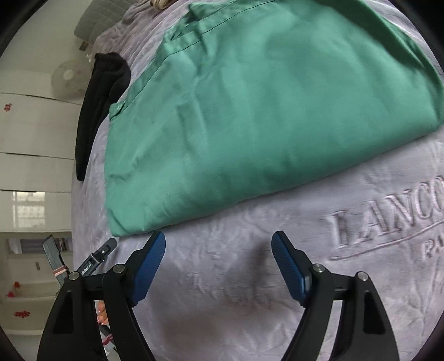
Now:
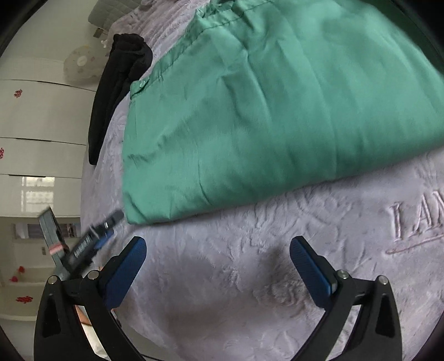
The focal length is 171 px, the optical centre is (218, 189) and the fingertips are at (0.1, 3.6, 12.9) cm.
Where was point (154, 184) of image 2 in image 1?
[131, 200]
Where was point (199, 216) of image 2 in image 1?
[167, 227]
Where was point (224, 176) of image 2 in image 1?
[178, 195]
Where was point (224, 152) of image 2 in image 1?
[177, 175]
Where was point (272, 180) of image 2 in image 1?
[212, 198]
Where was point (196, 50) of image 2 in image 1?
[160, 77]
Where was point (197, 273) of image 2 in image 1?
[169, 278]
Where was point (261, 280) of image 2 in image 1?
[217, 282]
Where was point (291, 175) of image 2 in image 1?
[227, 193]
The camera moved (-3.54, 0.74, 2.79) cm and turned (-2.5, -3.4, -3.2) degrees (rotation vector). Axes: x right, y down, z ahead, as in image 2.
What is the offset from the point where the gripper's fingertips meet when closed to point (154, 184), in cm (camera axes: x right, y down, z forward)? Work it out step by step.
In image 1: (131, 200)
Lens distortion: too large to triangulate
Depth ≈ 22.4 cm
Right of the camera ≈ -8.9 cm
Down from the camera ≈ -0.7 cm
Offset = (right, down, depth) - fingertips = (-8.9, -0.7, 22.4) - (0.1, 3.6, 12.9) = (-9.0, -4.3, 9.5) cm
Is that point where the fingertips would close? no
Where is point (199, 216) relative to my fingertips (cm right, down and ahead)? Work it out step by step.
In image 1: (167, 227)
Lens distortion: too large to triangulate
Depth ≈ 19.6 cm
Right of the camera = (x - centre x) * depth / focal length = (199 - 218) * 19.6 / 171 = -2.2 cm
Down from the camera = (y - centre y) * depth / focal length = (216 - 189) * 19.6 / 171 = 3.1 cm
Offset = (right, down, depth) - fingertips = (-2.2, 3.1, 19.6) - (0.1, 3.6, 12.9) = (-2.3, -0.5, 6.7) cm
Is that point where the fingertips would close? no
